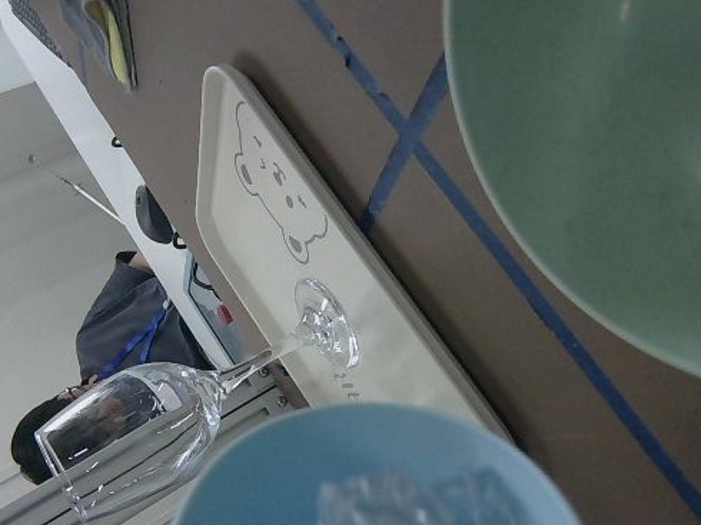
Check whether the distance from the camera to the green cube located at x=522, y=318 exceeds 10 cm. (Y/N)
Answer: no green cube in this image
Quick one: depth of the bowl located at x=633, y=138 (centimeters)? Just the number.
Answer: 18.3
